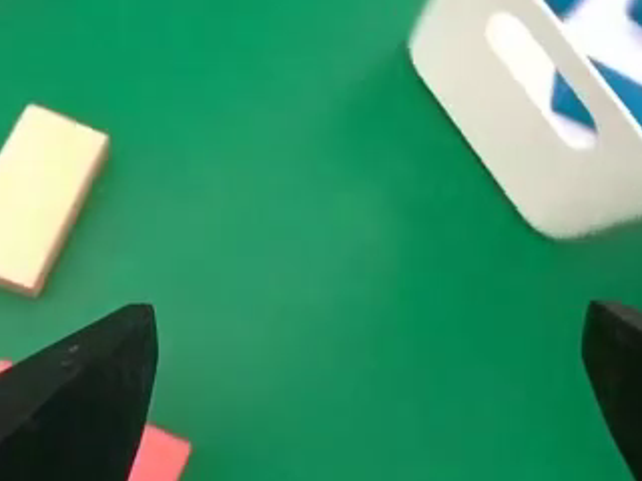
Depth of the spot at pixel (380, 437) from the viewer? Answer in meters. Its depth is about 0.240m.
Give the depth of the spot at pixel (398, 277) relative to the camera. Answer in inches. 10.4in or so.
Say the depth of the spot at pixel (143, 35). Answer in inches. Around 10.2in.
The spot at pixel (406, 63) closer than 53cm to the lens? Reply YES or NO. YES
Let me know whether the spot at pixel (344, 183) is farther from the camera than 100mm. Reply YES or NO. YES
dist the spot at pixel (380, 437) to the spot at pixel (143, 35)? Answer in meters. My estimate is 0.183m.
